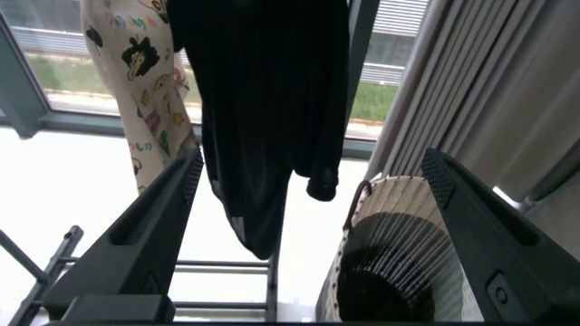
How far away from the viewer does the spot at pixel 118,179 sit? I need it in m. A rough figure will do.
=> 1.2 m.
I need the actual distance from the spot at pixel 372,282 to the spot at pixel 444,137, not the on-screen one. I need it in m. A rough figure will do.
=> 0.6 m.
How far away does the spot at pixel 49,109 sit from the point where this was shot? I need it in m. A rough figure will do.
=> 1.4 m.
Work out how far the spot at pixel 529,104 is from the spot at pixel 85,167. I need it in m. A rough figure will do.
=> 1.8 m.
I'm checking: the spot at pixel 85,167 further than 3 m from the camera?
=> No.
